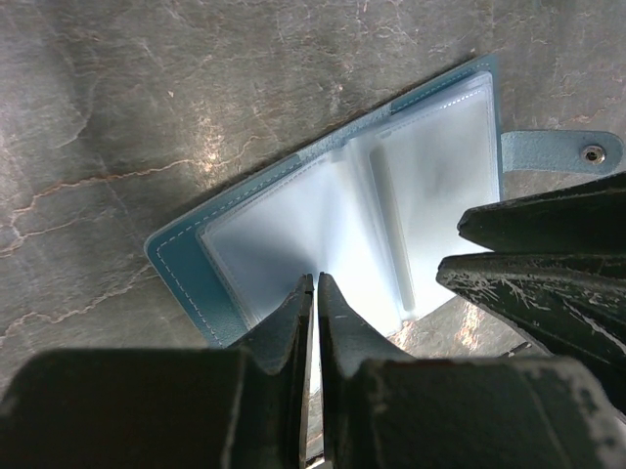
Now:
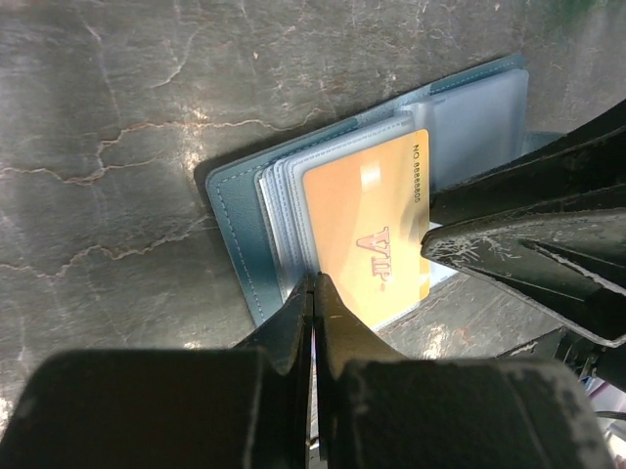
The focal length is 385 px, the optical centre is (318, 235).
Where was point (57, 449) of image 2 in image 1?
on the gripper
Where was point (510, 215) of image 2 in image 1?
moved
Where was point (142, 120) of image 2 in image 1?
[54, 182]
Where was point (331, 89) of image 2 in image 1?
[266, 113]
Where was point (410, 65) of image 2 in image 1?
[358, 72]
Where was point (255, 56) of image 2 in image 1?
[171, 94]
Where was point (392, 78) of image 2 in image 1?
[339, 89]
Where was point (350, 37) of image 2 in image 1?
[280, 54]
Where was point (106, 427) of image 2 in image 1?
on the gripper
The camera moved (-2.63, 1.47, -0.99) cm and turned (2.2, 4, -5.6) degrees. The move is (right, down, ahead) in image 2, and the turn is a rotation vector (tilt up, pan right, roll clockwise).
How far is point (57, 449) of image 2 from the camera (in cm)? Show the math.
In image 1: it moves with the camera, so can't triangulate
Depth ~ 2.9 cm
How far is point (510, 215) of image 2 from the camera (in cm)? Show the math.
In image 1: it moved, so can't triangulate
Depth ~ 13.8 cm
